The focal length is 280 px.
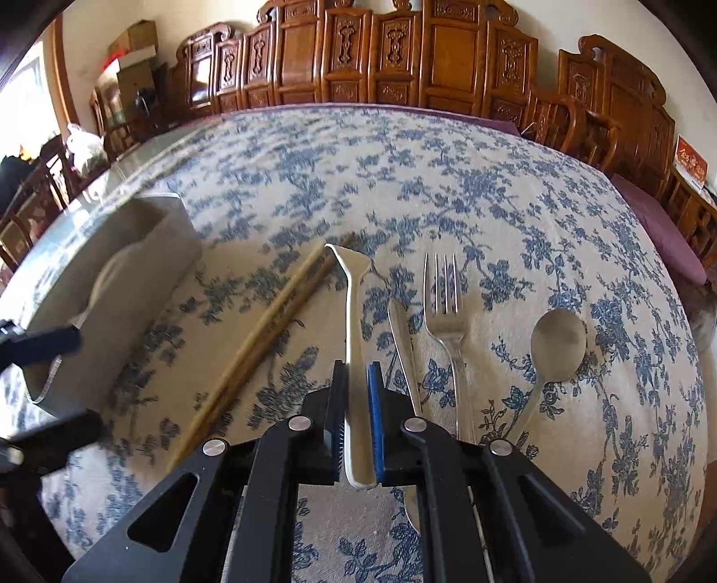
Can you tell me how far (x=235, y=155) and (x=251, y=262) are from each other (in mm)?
276

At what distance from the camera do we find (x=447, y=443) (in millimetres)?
70

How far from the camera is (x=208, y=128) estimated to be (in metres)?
0.524

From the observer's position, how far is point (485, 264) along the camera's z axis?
0.642ft

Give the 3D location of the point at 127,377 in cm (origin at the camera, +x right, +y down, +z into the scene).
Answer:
(-16.8, 5.4, 14.4)

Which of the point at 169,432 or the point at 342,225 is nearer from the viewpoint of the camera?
the point at 169,432

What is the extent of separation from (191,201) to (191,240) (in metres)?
0.131

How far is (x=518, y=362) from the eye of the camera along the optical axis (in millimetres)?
146

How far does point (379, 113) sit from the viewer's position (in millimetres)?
464

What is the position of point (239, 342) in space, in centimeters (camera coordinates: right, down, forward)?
(-7.4, 2.5, 16.2)

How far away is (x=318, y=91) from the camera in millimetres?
987

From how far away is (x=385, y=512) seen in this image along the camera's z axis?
0.102m

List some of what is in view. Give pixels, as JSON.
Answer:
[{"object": "white spoon handle", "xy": [354, 323]}]

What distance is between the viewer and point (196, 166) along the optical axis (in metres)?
0.358

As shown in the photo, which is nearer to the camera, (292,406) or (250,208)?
(292,406)

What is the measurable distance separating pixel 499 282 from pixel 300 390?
0.155 metres

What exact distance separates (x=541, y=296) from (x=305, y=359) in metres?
0.175

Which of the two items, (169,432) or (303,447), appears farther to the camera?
(169,432)
